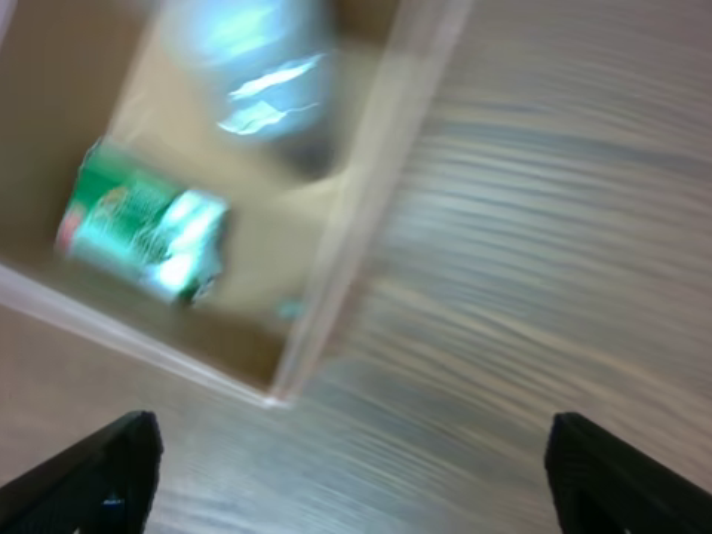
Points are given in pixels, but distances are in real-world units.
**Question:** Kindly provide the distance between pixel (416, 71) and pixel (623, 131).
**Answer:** about 12.0 centimetres

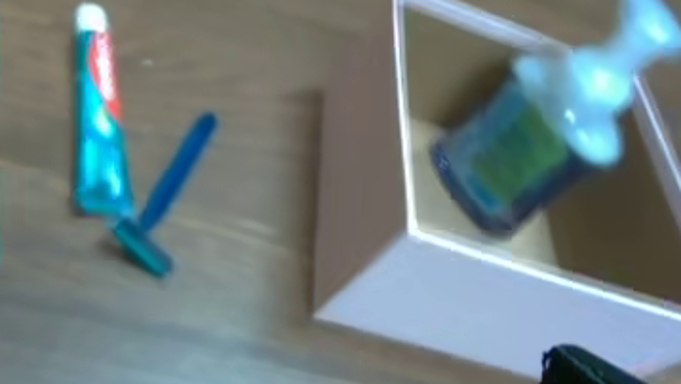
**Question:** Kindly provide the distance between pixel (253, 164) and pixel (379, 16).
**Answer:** about 12.0 centimetres

